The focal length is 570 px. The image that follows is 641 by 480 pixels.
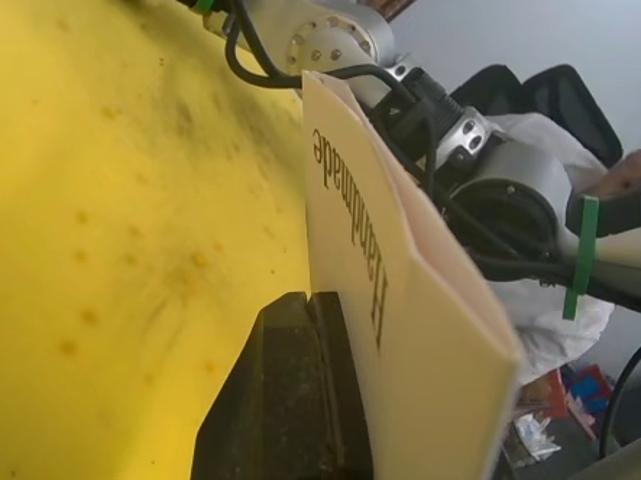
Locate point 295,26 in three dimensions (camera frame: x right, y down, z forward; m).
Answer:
(-0.015, -0.123, 0.340)

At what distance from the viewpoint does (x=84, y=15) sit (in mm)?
282

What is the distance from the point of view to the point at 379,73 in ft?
1.09

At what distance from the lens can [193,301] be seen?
0.23 m

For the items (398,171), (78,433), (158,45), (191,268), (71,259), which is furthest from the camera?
(158,45)

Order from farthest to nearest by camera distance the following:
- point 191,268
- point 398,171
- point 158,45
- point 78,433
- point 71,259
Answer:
point 158,45
point 191,268
point 71,259
point 78,433
point 398,171

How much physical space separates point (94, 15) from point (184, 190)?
0.352 ft

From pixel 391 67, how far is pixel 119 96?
0.16m

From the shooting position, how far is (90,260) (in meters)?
0.20

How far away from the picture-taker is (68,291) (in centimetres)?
18.1

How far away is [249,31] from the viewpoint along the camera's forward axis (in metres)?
0.33

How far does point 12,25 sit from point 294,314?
0.717 feet

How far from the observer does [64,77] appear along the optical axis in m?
0.24

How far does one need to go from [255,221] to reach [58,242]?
131 mm

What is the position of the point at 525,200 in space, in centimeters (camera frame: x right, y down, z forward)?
(11.2, -2.1, 32.3)

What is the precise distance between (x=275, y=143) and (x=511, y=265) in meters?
0.17

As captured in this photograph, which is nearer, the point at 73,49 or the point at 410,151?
the point at 73,49

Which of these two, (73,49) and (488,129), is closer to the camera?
(73,49)

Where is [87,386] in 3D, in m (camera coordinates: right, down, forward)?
(-0.070, 0.044, 0.166)

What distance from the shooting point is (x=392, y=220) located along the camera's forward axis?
62 mm

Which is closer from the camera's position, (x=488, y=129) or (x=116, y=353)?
(x=116, y=353)

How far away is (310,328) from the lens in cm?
7.5

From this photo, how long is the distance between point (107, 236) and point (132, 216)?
1.9cm
